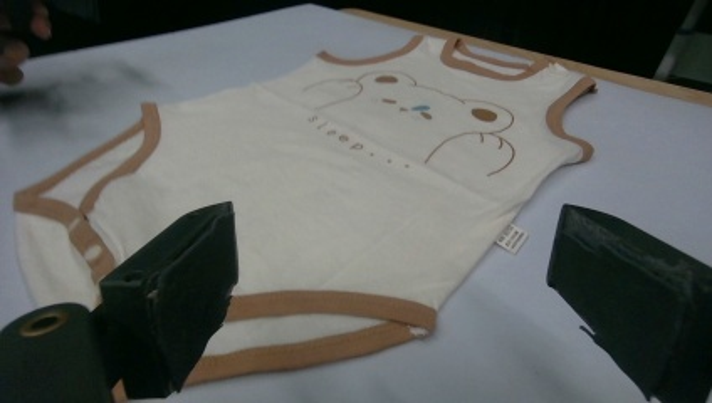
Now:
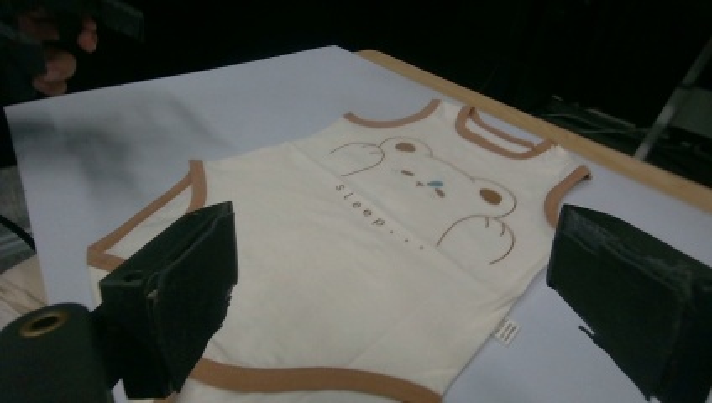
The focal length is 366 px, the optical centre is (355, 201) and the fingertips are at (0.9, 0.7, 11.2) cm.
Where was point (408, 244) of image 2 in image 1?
[392, 164]
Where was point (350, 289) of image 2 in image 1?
[323, 211]
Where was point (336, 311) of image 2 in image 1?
[306, 233]
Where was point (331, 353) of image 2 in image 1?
[299, 276]
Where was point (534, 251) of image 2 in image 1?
[539, 159]
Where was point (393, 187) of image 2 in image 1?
[373, 114]
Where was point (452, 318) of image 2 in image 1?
[446, 230]
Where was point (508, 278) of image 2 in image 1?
[511, 187]
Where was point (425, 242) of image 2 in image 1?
[411, 161]
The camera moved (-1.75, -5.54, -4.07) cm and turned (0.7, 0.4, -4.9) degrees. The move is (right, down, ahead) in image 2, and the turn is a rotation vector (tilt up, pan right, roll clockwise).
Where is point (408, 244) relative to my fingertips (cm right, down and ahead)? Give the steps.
In image 1: (392, 164)
Lens distortion: small
Without the rotation = (392, 164) rotated by (-0.7, -0.4, 4.9) degrees = (392, 172)
Parallax in y = 172 − 244 = -72 px
Pixels from centre = 172 − 201 = -29 px
Depth = (focal length × move down − pixels from centre × move ahead) ÷ parallax = (366 × (-5.54) − (-29) × (-4.07)) ÷ (-72) = (-2027.64 − 118.03) ÷ (-72) = -2145.67 ÷ (-72) = 29.8 cm
Right of the camera = (x − centre x) × depth ÷ focal length = (408 − 355) × 29.8 ÷ 366 = 4.3 cm
Down from the camera = (y − centre y) × depth ÷ focal length = (244 − 201) × 29.8 ÷ 366 = 3.5 cm
Offset = (right, down, depth) − fingertips = (4.3, 3.5, 29.8) − (0.9, 0.7, 11.2) = (3.4, 2.8, 18.6) cm
Between the fingers? no
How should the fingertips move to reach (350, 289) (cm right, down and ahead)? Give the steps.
In image 1: (323, 211)
Lens distortion: small
Without the rotation = (323, 211) rotated by (-0.7, -0.4, 4.9) degrees = (319, 213)
Parallax in y = 213 − 289 = -76 px
Pixels from centre = 213 − 201 = 12 px
Depth = (focal length × move down − pixels from centre × move ahead) ÷ parallax = (366 × (-5.54) − 12 × (-4.07)) ÷ (-76) = (-2027.64 − (-48.84)) ÷ (-76) = -1978.8 ÷ (-76) = 26.0 cm
Right of the camera = (x − centre x) × depth ÷ focal length = (350 − 355) × 26.0 ÷ 366 = -0.4 cm
Down from the camera = (y − centre y) × depth ÷ focal length = (289 − 201) × 26.0 ÷ 366 = 6.3 cm
Offset = (right, down, depth) − fingertips = (-0.4, 6.3, 26.0) − (0.9, 0.7, 11.2) = (-1.3, 5.6, 14.8) cm
Between the fingers? no
